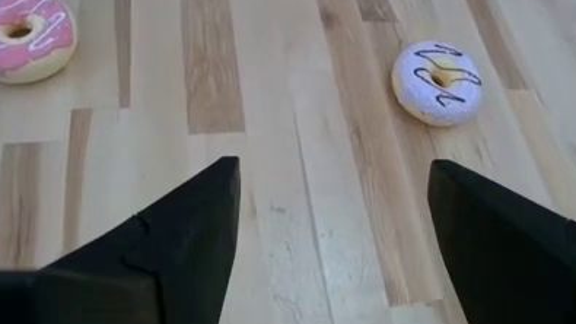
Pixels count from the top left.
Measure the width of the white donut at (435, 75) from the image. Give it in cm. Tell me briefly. It measures about 8.1cm.
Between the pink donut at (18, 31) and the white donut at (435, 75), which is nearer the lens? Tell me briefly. The pink donut sits closer.
